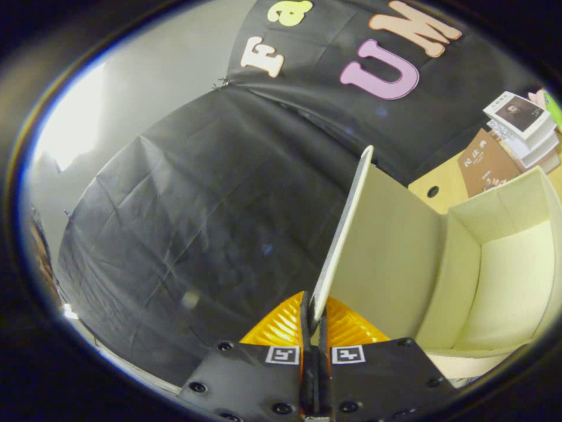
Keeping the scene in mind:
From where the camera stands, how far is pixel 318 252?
672mm

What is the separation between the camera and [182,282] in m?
0.528

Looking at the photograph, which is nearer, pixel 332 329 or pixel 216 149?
pixel 332 329

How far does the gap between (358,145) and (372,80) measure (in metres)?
0.414

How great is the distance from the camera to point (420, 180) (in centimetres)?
65.0

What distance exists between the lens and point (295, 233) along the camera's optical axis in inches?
26.99

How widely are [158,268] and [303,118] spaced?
103.3cm

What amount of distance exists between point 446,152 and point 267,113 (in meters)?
0.937

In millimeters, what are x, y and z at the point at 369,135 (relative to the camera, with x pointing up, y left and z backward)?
(444, -426, -822)

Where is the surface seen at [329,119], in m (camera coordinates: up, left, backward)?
(0.564, -0.236, -0.890)

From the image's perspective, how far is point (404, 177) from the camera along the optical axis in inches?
33.42

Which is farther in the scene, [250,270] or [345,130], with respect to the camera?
[345,130]

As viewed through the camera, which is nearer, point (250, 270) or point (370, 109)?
point (250, 270)

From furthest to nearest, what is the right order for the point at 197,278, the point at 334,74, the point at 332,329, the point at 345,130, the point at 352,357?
the point at 345,130
the point at 334,74
the point at 197,278
the point at 332,329
the point at 352,357

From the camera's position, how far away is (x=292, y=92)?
0.889 meters

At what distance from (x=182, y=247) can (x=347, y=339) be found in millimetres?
629

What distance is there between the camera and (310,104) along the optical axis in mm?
889

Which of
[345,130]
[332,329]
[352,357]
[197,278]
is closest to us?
[352,357]

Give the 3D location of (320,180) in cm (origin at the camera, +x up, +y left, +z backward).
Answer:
(15.5, -16.9, -81.4)

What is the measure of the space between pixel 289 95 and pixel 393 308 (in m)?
1.167

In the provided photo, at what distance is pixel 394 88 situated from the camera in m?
0.556

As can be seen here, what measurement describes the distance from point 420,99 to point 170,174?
1096mm

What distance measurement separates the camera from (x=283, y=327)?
8.6 centimetres
